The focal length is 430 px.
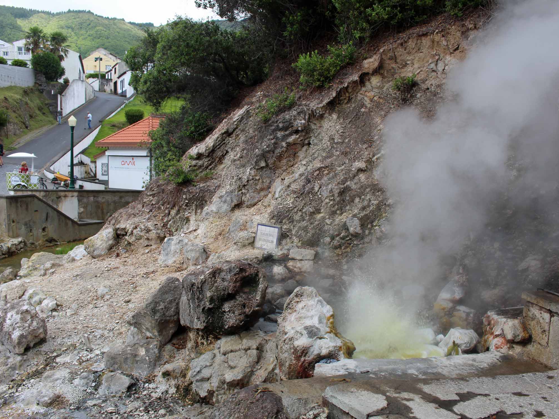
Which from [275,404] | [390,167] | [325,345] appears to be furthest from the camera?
[390,167]

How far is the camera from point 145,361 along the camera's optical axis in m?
5.03

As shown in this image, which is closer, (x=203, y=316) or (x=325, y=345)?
(x=325, y=345)

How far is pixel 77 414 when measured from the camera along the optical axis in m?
4.36

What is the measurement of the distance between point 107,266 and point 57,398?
11.8 ft

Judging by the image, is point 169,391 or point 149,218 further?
point 149,218

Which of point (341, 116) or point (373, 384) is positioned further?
point (341, 116)

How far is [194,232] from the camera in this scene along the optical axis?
27.0ft

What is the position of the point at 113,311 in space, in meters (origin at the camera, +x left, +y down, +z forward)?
(2.43, 1.49, 6.26)

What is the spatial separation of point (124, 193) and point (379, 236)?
42.6 ft

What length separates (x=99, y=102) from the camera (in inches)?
1766

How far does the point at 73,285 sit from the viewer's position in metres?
7.27

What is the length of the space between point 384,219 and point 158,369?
3533mm

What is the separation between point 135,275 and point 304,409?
16.4 feet

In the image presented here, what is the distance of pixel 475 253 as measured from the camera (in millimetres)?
5227

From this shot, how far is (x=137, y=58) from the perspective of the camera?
1286 cm

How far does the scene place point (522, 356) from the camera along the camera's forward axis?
4.13m

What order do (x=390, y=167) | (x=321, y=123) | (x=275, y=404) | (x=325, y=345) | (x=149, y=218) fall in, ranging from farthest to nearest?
1. (x=149, y=218)
2. (x=321, y=123)
3. (x=390, y=167)
4. (x=325, y=345)
5. (x=275, y=404)

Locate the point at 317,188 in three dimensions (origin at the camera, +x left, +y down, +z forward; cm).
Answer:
(-62, -34, 710)

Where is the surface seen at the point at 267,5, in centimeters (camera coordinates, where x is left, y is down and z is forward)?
(26, -421, 892)

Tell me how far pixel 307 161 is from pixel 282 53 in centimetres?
312

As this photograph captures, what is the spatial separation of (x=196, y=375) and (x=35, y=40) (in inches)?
1880

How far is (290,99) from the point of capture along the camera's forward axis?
8.22 metres
